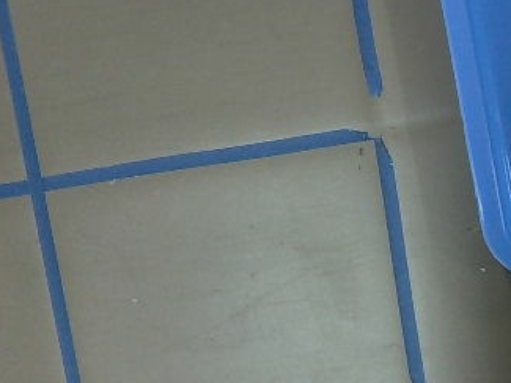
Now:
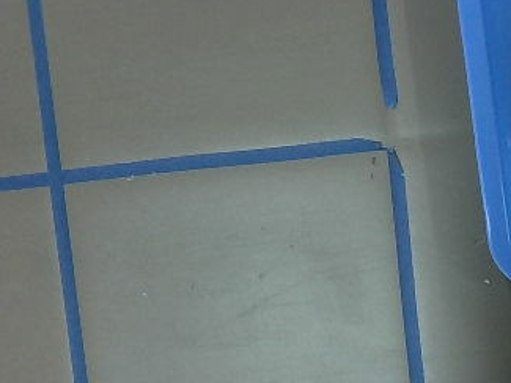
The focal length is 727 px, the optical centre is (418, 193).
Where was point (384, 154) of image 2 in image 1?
[371, 144]
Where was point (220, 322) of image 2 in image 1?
[213, 324]
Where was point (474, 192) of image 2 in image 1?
[465, 178]
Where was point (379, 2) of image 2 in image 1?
out of view
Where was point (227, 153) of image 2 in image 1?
[209, 150]
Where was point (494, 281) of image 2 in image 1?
[490, 269]
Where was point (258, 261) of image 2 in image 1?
[248, 260]
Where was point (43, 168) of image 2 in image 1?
[22, 177]
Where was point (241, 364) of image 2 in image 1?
[236, 366]
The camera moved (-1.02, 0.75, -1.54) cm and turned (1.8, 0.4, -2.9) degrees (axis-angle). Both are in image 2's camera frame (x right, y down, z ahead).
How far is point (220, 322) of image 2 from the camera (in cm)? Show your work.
Same point in image 1: (213, 324)
Lens distortion: small
With the camera's turn undone = (213, 324) rotated by (-1.8, -0.4, 2.9) degrees = (199, 337)
Shift in x = 199 - 220 = -21 px
Pixels from centre = 199 - 418 = -219 px
Depth = (focal length × move right - pixels from centre × move ahead) / shift = (727 × (-1.02) - (-219) × (-1.54)) / (-21) = (-741.54 - 337.26) / (-21) = -1078.8 / (-21) = 51.4 cm
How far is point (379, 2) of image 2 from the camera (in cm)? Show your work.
Same point in image 1: out of view, so can't triangulate
Depth ≈ 49.3 cm
